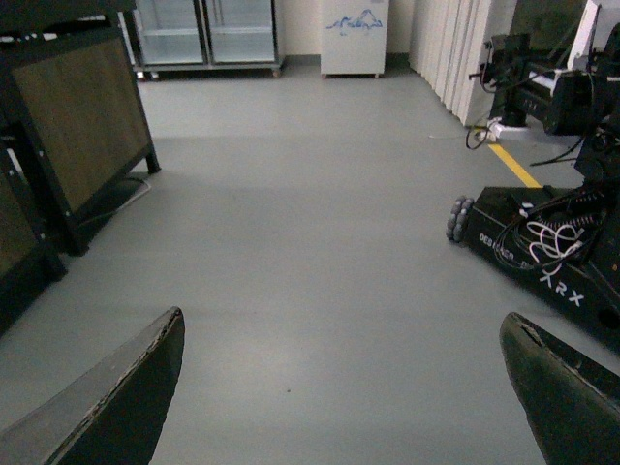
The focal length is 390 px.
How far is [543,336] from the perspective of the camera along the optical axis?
86 mm

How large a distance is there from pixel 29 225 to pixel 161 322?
1.199 metres

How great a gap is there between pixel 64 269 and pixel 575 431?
1.307m

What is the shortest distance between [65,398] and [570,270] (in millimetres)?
958

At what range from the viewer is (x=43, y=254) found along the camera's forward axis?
108.2cm

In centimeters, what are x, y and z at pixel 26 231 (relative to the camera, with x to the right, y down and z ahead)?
(-76.4, -1.6, 102.8)

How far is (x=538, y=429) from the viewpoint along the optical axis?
0.086 m

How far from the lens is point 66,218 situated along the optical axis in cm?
115.5

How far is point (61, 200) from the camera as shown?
1.142 m

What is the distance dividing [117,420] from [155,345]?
16 millimetres

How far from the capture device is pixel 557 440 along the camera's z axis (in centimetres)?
8.0

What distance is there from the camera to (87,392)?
0.069 metres

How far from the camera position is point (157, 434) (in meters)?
0.086

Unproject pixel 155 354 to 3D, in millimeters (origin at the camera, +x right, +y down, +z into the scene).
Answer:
(-33, 25, 82)

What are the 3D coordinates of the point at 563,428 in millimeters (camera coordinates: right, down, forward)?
(52, 39, 78)

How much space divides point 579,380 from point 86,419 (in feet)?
0.293

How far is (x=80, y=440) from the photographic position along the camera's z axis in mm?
62
